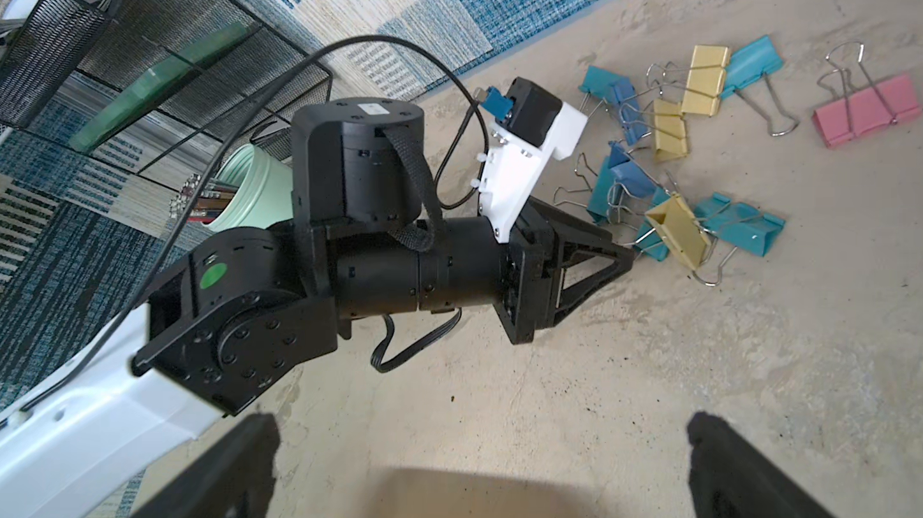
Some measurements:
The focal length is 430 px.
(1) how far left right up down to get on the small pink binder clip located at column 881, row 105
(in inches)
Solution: 10.2 inches to the right, 0.5 inches up
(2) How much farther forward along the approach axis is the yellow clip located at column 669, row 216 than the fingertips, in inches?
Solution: 7.8 inches
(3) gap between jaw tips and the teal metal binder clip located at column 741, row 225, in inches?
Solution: 10.8 inches
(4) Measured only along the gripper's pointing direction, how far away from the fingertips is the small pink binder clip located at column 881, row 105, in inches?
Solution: 8.5 inches
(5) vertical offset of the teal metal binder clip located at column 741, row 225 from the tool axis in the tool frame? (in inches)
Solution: 2.4 inches down
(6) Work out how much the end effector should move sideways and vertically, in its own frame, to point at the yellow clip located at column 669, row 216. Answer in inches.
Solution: 5.0 inches to the right, 2.1 inches down
